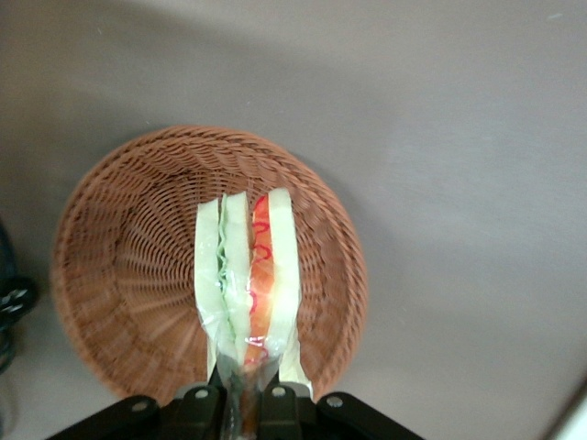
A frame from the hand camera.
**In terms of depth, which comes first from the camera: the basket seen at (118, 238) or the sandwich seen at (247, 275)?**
sandwich

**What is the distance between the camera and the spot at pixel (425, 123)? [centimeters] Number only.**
32.8

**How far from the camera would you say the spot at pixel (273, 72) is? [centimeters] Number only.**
33.0

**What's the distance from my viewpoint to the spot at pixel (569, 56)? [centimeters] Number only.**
30.9

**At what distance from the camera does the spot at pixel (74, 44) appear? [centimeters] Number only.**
34.1

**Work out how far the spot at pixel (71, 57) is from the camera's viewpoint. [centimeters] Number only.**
34.3

